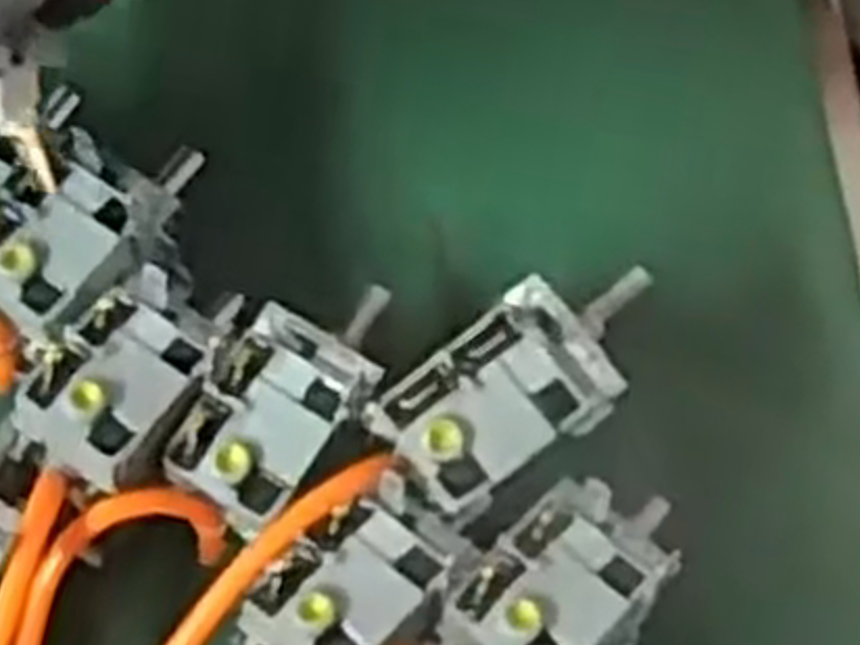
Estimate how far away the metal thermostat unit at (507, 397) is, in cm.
27.7
